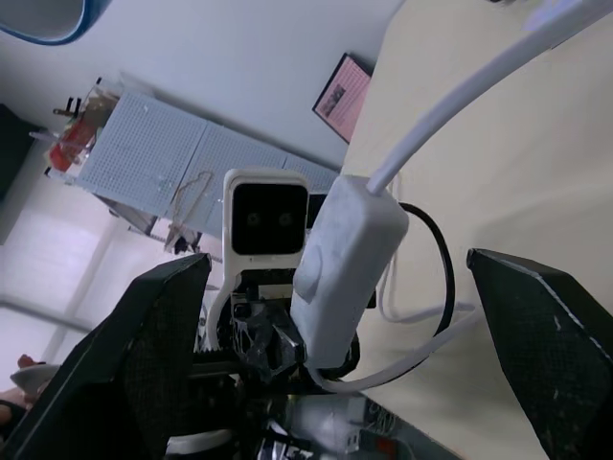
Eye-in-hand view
What's the range from the camera to point (253, 350)? Answer in a sentence. The distance between the camera and point (253, 350) comes out to 135 mm.
Tell me the distance from the camera to point (388, 328). Answer in a sentence. Point (388, 328) is at a depth of 347 mm.
Taking 90 mm as the threshold, is point (247, 424) beyond it from the camera? Yep
Checking: how far is point (308, 194) from my camera right now? Answer in a sentence. The depth at point (308, 194) is 216 mm.
Length of the straight line joining point (589, 301) and point (253, 350)? Answer in a sentence. The actual distance between point (589, 301) and point (253, 350) is close to 101 mm.
Is point (331, 326) nearer to the point the photo was taken from than point (589, 301)? Nope
I want to know how far point (414, 418) is from the camera. Answer in a sentence. The camera is separated from point (414, 418) by 268 mm.
